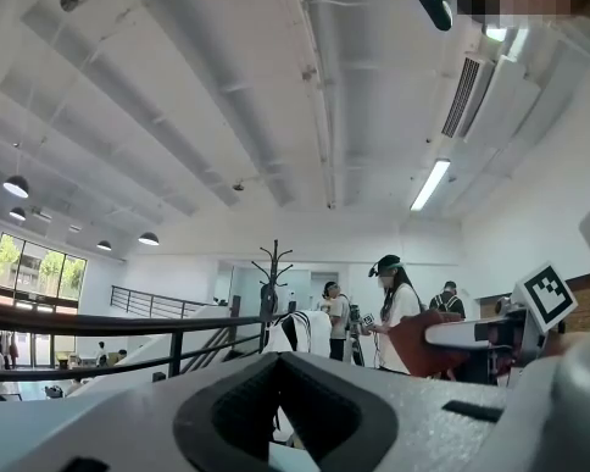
the surface at (x=357, y=98) distance from viewpoint = 2.1 meters
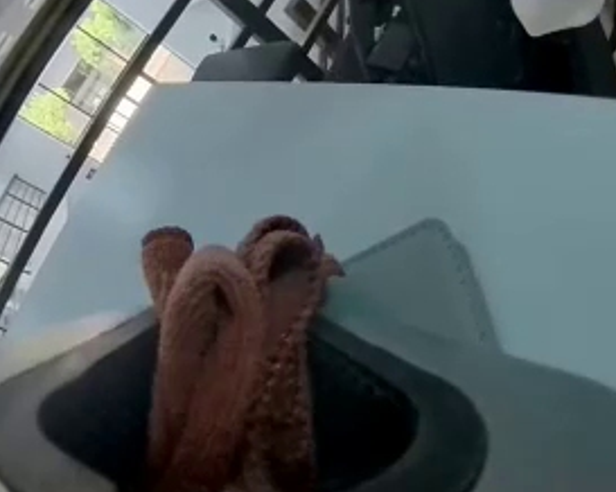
the surface at (x=274, y=195) distance from viewpoint = 0.2 meters
